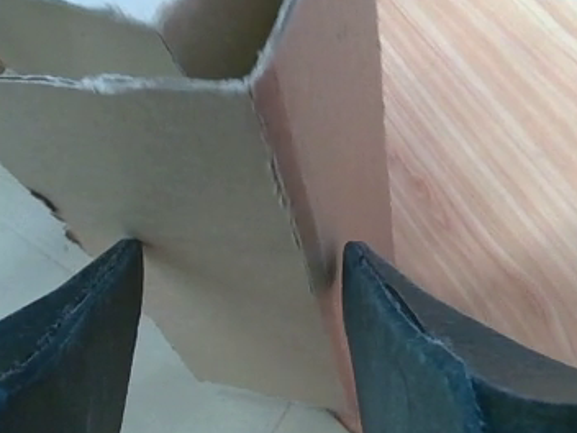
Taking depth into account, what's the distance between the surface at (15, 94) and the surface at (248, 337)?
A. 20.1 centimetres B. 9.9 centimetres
B
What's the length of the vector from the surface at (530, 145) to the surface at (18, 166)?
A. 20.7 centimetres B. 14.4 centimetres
A
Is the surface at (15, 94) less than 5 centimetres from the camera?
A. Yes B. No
B
